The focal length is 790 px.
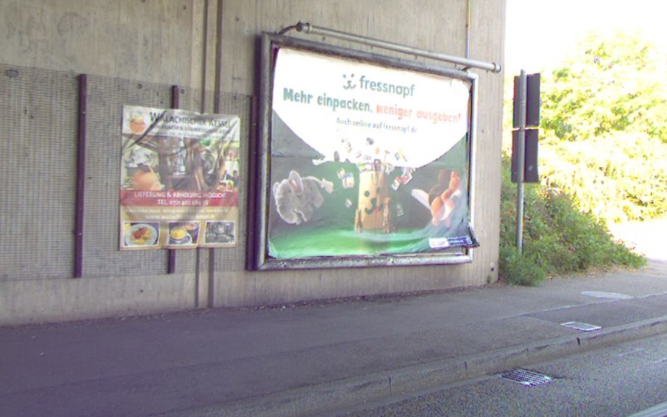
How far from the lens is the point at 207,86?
9092mm

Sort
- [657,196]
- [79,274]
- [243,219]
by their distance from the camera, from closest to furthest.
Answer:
[79,274]
[243,219]
[657,196]

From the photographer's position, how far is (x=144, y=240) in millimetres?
8569

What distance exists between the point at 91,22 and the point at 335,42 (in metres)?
3.15

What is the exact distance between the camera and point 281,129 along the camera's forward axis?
9552 mm

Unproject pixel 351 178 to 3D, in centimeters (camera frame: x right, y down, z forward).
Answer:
(23, -37, 1033)

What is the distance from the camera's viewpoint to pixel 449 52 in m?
10.6

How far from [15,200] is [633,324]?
696 cm

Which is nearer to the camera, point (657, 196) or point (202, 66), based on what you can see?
point (202, 66)

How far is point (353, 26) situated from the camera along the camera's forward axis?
10.4m

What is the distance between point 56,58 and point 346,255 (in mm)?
4276

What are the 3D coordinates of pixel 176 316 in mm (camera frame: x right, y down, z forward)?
(-1661, 1101, 8435)

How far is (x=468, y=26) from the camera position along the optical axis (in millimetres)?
11822

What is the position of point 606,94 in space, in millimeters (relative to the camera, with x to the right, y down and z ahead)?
(19874, -7931, 57455)

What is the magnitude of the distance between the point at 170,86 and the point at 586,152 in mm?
43809

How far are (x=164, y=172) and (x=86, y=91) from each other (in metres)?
1.17

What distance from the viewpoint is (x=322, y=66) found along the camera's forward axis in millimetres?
9952

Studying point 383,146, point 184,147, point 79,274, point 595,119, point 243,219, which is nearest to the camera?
point 79,274

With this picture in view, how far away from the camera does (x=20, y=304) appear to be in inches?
306

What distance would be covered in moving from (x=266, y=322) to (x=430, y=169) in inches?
158

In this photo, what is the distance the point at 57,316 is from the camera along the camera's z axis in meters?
8.01

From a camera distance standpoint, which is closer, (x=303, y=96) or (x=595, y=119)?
(x=303, y=96)

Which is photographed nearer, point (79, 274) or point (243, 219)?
point (79, 274)
